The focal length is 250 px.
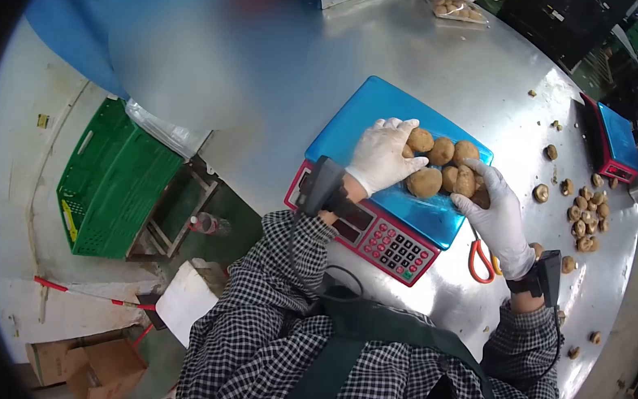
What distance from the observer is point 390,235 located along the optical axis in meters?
0.423

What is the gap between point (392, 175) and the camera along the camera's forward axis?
0.322 meters

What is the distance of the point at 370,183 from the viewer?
31.8 cm

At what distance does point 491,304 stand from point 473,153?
34.0 centimetres

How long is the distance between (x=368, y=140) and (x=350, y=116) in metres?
0.115

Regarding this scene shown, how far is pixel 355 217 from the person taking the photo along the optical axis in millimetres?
438

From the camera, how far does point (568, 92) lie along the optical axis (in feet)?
1.581

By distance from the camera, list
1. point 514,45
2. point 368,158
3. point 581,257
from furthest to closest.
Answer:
point 514,45 → point 581,257 → point 368,158

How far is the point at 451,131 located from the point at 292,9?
2.105 feet

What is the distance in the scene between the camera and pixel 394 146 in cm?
32.2

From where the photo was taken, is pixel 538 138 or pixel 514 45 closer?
pixel 538 138

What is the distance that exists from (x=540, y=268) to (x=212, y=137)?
0.698m

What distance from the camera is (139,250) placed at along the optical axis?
4.408 feet

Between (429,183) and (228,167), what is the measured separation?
0.495 m

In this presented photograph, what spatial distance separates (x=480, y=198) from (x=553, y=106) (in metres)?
0.650

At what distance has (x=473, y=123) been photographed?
0.512 metres

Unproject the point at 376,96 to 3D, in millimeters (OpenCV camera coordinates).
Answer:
(105, -194, 434)

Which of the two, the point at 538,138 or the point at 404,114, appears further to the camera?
the point at 538,138

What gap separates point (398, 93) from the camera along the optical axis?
0.431 meters

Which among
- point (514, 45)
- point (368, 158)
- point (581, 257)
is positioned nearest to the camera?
point (368, 158)

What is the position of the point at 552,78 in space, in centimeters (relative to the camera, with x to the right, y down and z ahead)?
(79.8, -43.7, 50.3)

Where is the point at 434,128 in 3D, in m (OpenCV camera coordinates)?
(0.204, -0.128, 0.400)

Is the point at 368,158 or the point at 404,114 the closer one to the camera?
the point at 368,158
